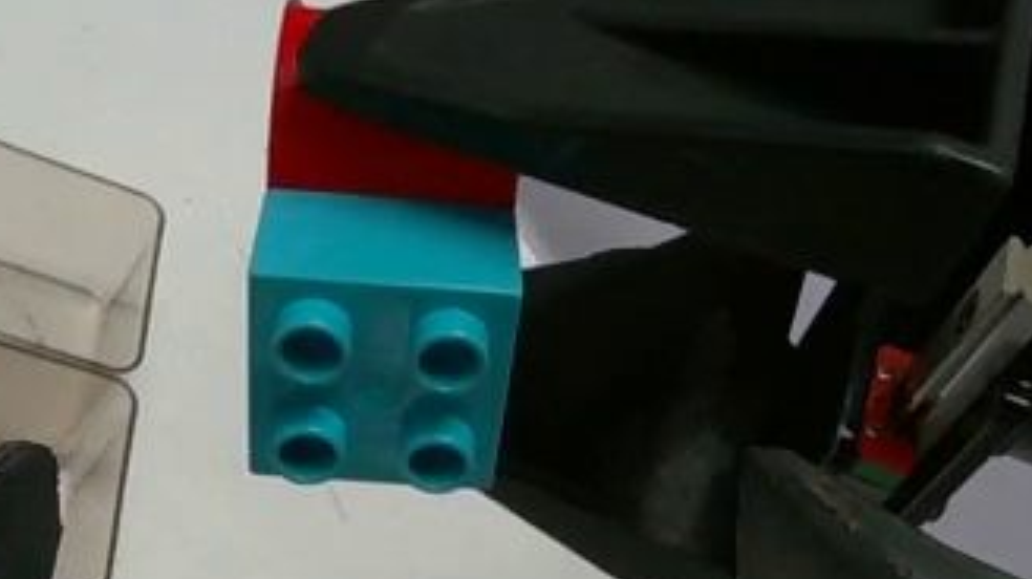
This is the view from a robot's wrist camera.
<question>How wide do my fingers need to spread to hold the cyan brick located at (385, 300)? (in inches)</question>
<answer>1.2 inches</answer>
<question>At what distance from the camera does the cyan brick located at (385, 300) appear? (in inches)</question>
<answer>5.6 inches</answer>
